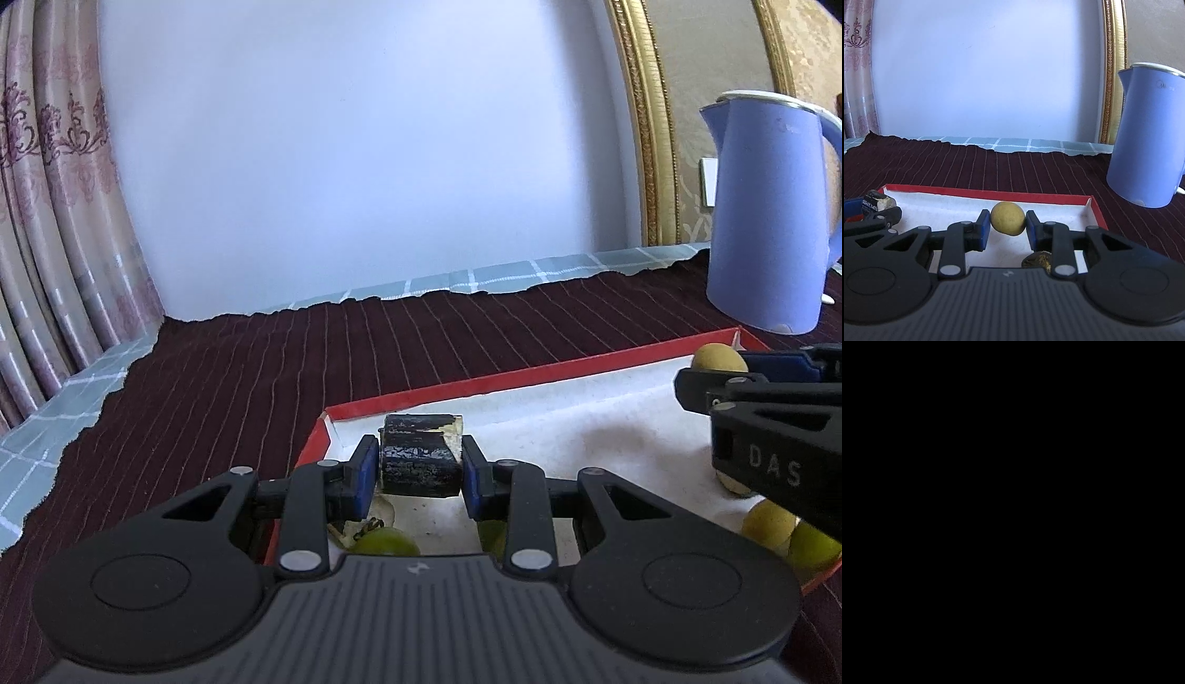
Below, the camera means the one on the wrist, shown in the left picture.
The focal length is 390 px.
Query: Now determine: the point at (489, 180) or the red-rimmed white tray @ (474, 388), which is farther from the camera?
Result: point at (489, 180)
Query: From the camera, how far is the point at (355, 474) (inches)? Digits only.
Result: 4.3
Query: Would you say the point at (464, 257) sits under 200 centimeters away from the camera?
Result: Yes.
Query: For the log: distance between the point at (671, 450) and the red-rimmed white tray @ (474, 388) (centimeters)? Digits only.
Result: 13.3
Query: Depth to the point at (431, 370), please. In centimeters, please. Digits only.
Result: 34.0
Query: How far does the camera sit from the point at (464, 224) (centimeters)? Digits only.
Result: 76.7
